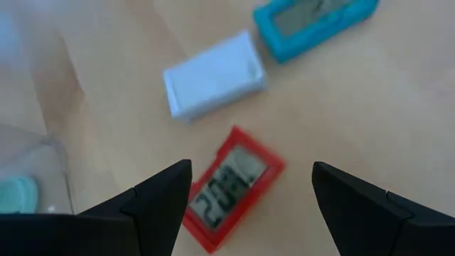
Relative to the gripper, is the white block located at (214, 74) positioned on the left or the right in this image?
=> Left.
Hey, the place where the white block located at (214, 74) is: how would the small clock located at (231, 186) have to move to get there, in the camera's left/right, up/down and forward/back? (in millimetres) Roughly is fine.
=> 10 mm left / 65 mm up / 14 mm forward.
